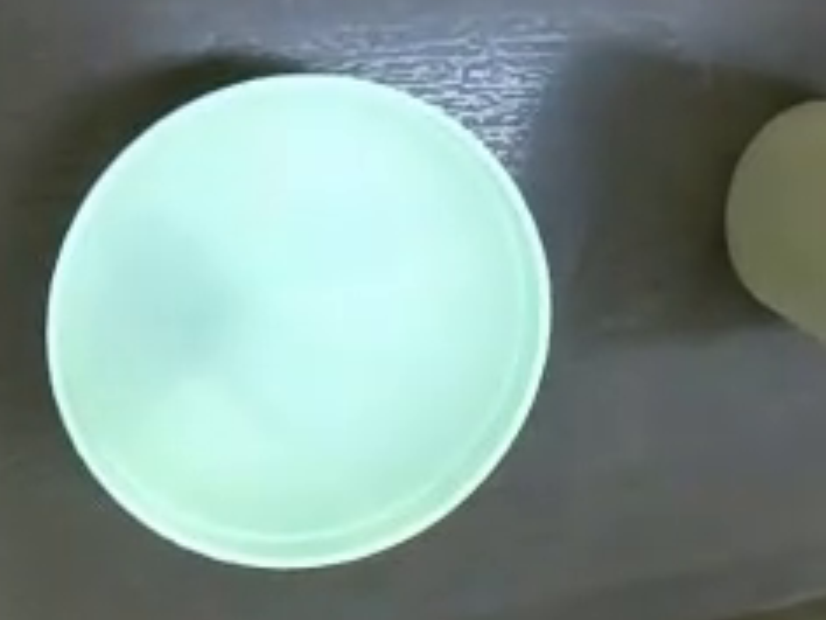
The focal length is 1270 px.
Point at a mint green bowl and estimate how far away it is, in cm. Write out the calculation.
Position in the image: (295, 331)
Edge pixels: (47, 320), (547, 320)
Span in the image = 547 - 47 = 500 px
Actual span ≈ 11.4 cm
Depth = focal length × actual span / span in the image = 1270 × 11.4 / 500 = 29.0 cm
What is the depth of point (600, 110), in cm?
34.2
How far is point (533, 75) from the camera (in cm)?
33.3
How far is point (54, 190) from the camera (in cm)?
30.7
